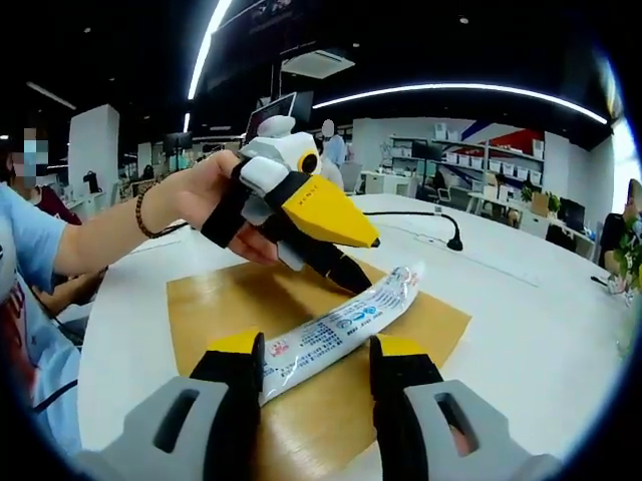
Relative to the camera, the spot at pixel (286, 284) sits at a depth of 19.3 cm.
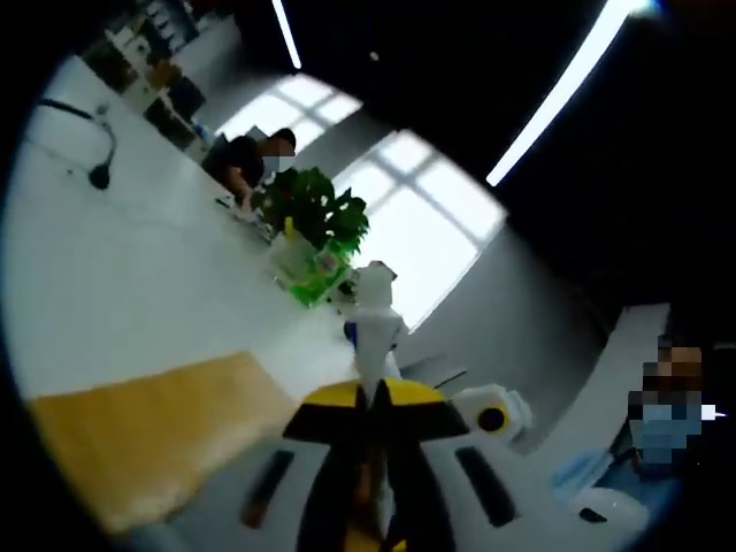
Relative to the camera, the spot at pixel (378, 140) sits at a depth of 262.3 cm.
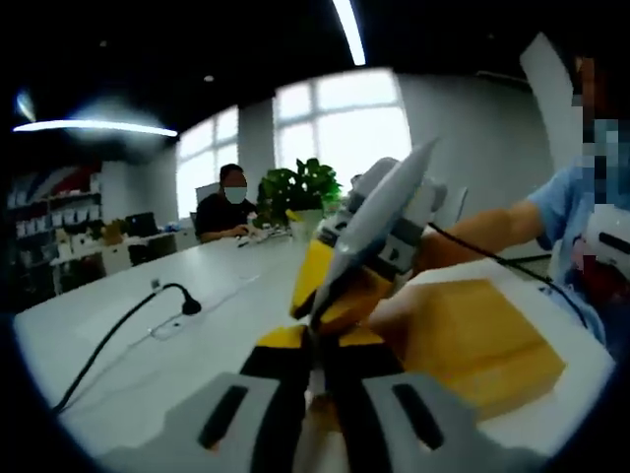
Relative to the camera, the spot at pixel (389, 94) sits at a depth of 208.6 cm.
